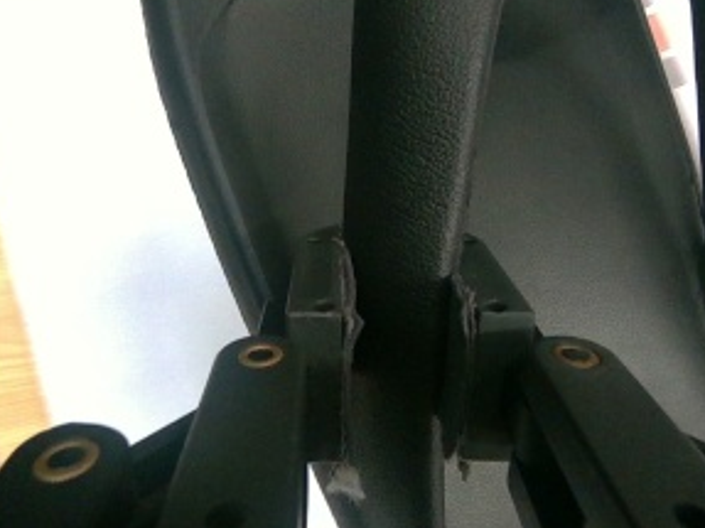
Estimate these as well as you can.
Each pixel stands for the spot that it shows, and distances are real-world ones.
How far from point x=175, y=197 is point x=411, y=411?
approx 24.3 centimeters
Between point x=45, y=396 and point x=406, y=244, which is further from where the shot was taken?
That's point x=45, y=396.
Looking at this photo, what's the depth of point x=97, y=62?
I'd say 30.5 centimeters.
